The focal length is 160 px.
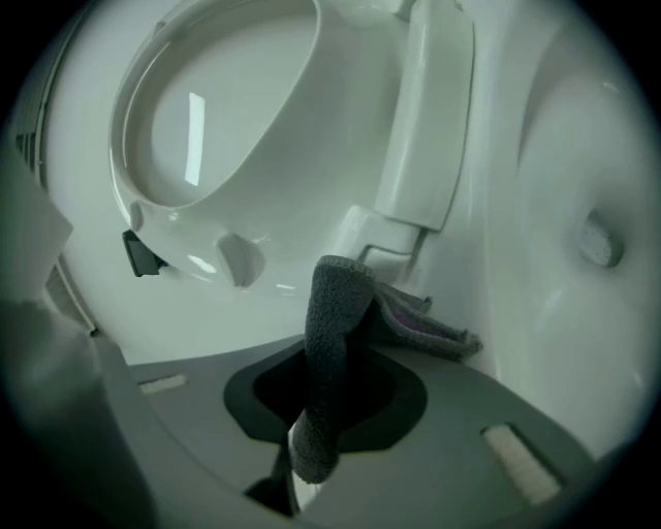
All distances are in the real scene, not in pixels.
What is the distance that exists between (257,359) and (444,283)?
0.125 m

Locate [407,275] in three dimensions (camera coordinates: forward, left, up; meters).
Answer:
(0.110, -0.056, -0.011)

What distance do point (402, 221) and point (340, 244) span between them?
0.040 meters

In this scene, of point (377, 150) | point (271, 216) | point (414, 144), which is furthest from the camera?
point (271, 216)

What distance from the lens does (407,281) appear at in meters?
0.110

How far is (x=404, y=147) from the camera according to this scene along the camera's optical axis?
0.063 m

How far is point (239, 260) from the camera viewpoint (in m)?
0.113

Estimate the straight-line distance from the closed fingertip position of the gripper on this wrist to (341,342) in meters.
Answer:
0.029

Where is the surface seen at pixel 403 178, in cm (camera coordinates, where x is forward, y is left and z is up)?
(6.9, -3.6, 4.2)

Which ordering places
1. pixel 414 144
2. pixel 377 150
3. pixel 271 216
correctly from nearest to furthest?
pixel 414 144, pixel 377 150, pixel 271 216

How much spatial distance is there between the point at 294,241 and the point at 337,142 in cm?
7.1

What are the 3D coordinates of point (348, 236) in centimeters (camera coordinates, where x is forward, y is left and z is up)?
(9.7, -1.0, 1.6)

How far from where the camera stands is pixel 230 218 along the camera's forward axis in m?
0.106

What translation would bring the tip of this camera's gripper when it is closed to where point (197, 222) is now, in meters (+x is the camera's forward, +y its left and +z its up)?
(0.001, 0.109, 0.086)

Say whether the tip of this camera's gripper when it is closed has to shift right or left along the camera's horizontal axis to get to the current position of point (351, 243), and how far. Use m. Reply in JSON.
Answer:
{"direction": "right", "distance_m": 0.020}

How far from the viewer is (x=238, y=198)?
0.099 m

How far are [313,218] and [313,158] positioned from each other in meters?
0.039

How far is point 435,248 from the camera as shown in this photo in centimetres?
10.1

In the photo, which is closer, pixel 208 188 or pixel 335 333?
pixel 335 333

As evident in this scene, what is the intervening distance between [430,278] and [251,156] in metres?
0.152

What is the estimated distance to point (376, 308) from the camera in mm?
94

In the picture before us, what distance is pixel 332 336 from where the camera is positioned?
3.13 inches

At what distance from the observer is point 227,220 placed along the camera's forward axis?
0.107 m

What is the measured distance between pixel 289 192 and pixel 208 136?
0.390ft

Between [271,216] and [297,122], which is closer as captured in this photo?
[297,122]

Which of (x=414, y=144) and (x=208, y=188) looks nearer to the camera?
(x=414, y=144)
